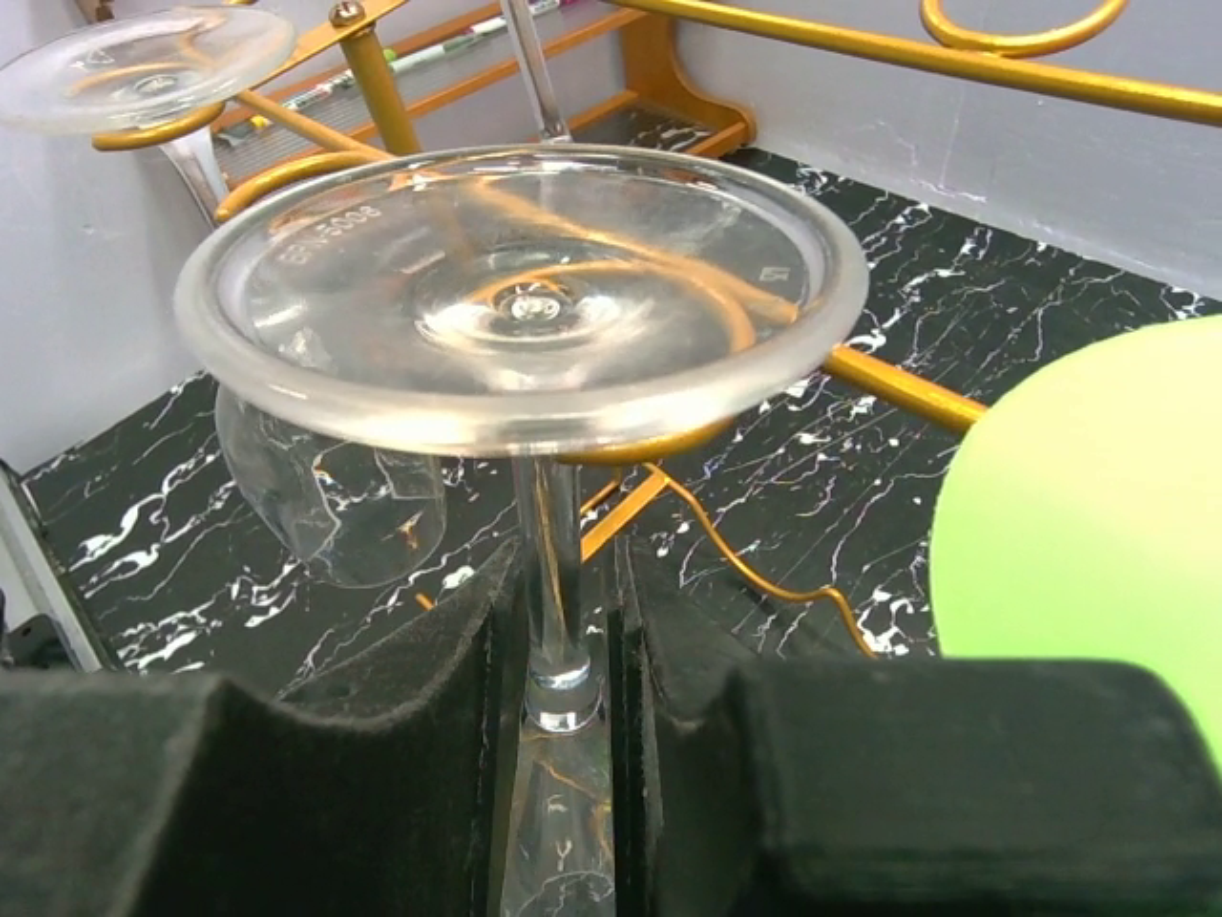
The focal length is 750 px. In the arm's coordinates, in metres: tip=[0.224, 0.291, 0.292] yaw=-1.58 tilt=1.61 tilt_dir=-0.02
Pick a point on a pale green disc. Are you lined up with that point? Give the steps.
Pale green disc: pixel (1091, 518)
Going straight down, the gripper lands at: (684, 883)
Error right in the image ≈ 0.060 m
Error up in the image ≈ -0.047 m (measured parallel to the ground, though from here the point appears above the landing spot)
Image right, in the arm's axes = (cos(yaw), sin(yaw)) = (cos(-1.58), sin(-1.58)) = (-0.009, -1.000)
Image up, in the arm's axes = (-sin(yaw), cos(yaw)) = (1.000, -0.009)
Move = error right · image right + error up · image up = 0.060 · (-0.009, -1.000) + (-0.047) · (1.000, -0.009) = (-0.048, -0.060) m
Target = tip + move = (0.224, 0.291) + (-0.048, -0.060) = (0.176, 0.231) m
Length of the move = √((-0.048)² + (-0.060)²) = 0.077 m
Lined up (within 0.02 m)? 0.077 ≥ 0.02, so no
